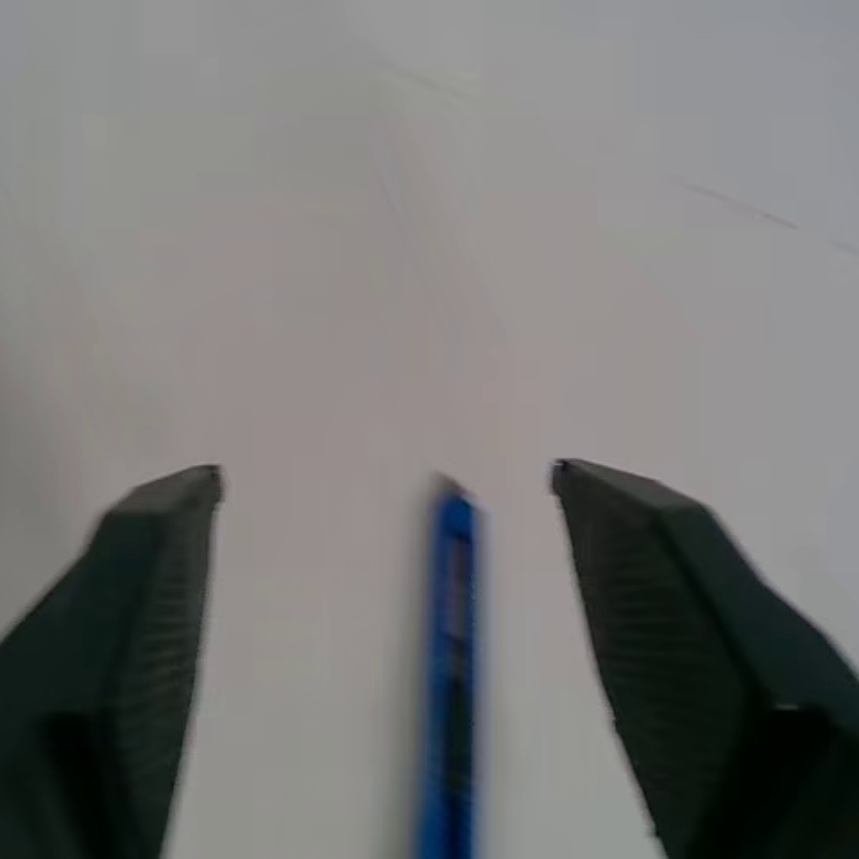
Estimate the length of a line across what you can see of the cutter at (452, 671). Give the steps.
Real size ≈ 1.4 cm
Opposite edges: (426, 671), (478, 671)
Apparent size = 478 - 426 = 52 px
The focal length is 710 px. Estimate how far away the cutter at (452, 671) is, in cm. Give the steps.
Distance = focal length · real size / apparent size = 710 · 1.4 / 52 = 19.1 cm
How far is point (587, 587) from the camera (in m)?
0.092
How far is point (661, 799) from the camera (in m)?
0.070
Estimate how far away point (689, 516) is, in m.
0.074
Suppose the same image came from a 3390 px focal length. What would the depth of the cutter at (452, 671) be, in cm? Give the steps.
Distance = focal length · real size / apparent size = 3390 · 1.4 / 52 = 91.3 cm
